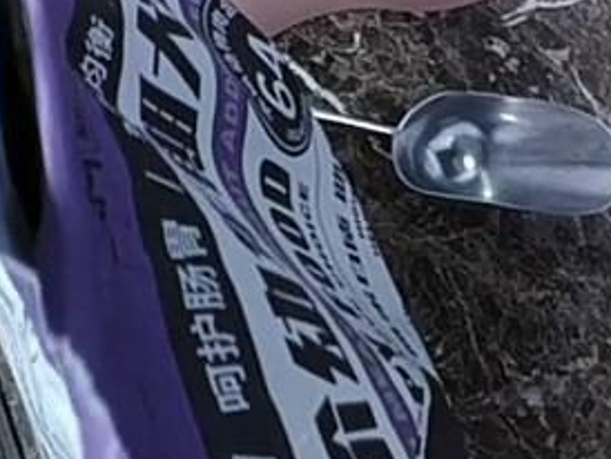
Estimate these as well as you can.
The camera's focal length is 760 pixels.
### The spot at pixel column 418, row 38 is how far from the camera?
Approximately 43.4 cm.

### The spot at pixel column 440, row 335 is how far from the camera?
Approximately 36.9 cm.

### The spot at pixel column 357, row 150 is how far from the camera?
Approximately 40.9 cm.

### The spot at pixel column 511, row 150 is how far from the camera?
Approximately 34.9 cm.

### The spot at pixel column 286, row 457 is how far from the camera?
Approximately 12.4 cm.

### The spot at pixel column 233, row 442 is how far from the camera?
Approximately 11.3 cm.

